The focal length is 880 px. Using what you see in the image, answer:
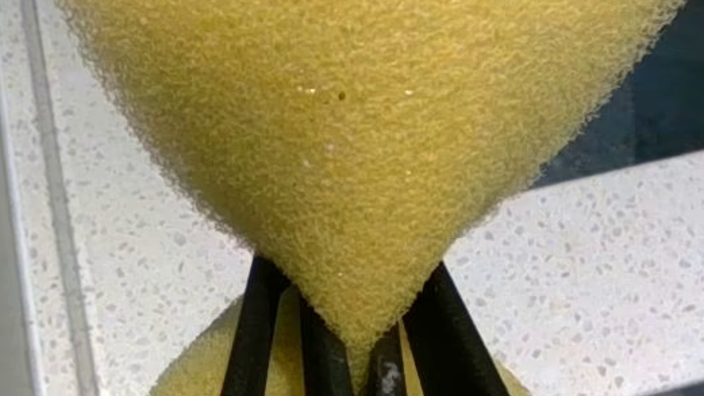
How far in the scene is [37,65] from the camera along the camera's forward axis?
1.168 ft

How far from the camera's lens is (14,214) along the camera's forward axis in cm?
30.9

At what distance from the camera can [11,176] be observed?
316mm

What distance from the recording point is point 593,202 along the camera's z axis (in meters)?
0.386

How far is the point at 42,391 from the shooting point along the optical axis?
0.281m

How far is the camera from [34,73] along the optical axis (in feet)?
1.141

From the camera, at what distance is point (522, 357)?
1.141 feet

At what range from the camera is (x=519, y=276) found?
0.366 meters
